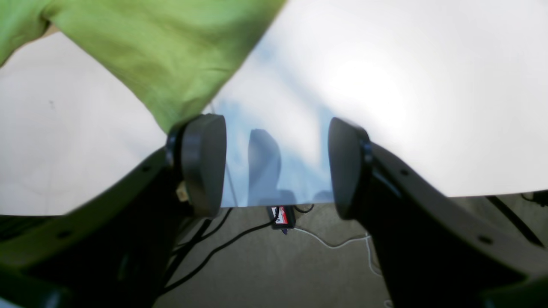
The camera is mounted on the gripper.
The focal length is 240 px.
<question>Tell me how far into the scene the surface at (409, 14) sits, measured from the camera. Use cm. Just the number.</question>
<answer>12</answer>
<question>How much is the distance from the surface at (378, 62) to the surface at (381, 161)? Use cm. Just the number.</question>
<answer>8</answer>
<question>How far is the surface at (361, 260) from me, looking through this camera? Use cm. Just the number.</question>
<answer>84</answer>
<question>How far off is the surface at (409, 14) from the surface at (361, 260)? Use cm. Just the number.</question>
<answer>89</answer>
